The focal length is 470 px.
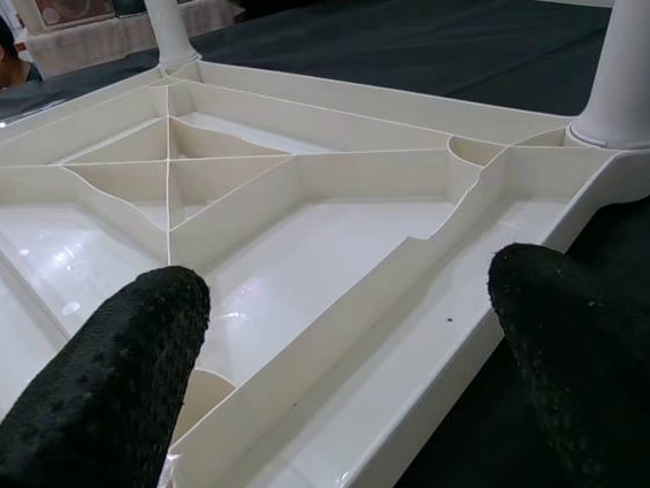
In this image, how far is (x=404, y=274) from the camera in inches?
7.62

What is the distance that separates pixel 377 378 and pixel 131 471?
0.114 m

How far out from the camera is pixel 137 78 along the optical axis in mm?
479

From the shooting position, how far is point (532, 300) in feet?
0.278

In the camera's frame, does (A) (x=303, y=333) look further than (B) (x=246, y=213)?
No

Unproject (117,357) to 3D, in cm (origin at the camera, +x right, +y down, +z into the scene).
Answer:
(-2.9, 1.6, 6.5)

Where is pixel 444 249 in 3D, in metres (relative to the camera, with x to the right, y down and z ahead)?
(0.053, 0.002, 0.209)

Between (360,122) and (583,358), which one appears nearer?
(583,358)

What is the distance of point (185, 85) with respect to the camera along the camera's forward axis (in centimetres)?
46.5

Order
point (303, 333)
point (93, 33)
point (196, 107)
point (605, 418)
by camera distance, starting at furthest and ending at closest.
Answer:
point (93, 33) > point (196, 107) > point (303, 333) > point (605, 418)

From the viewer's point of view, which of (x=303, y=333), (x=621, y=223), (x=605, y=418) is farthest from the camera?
(x=621, y=223)

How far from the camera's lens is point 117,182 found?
30.0 centimetres

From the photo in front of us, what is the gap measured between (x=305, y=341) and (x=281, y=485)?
4.5 centimetres

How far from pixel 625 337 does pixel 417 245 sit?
0.130 metres

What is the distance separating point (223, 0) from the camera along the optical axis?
1.062 meters

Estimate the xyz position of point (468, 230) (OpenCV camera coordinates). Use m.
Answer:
(0.067, -0.006, 0.220)

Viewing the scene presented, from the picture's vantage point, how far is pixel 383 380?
6.61 inches

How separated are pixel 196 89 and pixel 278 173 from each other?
0.252 metres

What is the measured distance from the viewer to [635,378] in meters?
0.062

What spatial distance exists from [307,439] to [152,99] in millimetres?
414

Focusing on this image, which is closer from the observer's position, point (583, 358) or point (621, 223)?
point (583, 358)

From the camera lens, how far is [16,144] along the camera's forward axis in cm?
39.4

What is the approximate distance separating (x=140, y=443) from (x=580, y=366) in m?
0.067
